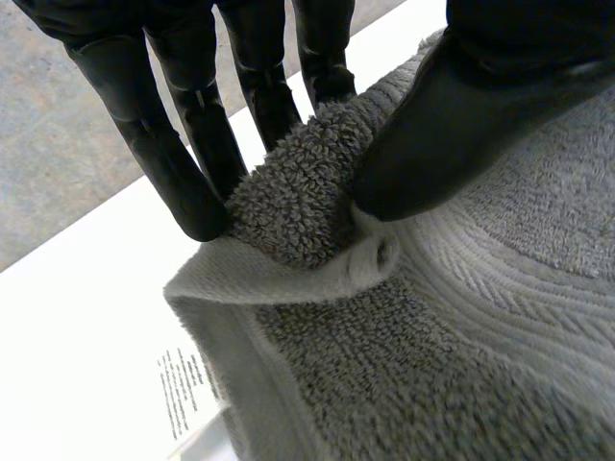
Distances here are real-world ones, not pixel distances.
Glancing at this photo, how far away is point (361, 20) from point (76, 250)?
547 mm

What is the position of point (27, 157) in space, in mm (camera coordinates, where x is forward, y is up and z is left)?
(463, 95, 348)

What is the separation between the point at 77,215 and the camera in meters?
0.510

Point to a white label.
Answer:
(184,389)

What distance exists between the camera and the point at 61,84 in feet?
1.495

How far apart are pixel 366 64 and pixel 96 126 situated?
364mm

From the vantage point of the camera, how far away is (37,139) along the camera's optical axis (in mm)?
462

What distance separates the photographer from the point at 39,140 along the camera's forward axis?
46.4cm

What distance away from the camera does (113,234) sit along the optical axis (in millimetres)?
419

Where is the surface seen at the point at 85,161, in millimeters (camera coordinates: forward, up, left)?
(495, 95, 295)

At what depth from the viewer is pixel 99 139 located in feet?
1.623

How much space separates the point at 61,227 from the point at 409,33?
54.8 centimetres

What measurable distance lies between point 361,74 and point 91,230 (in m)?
0.388

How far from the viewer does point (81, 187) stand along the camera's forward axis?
0.502 meters

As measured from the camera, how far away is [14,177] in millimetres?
463
